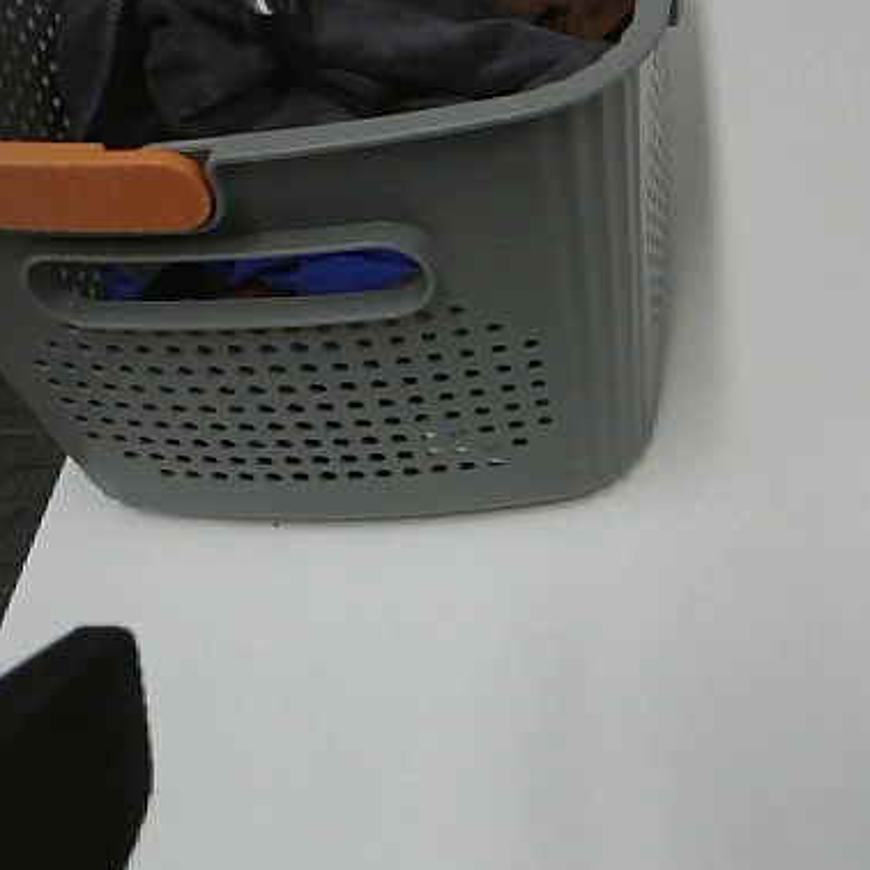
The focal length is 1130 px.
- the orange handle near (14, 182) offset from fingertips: left: 14.0 cm / up: 2.1 cm / forward: 19.9 cm
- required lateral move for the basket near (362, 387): left
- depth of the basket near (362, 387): 37.1 cm
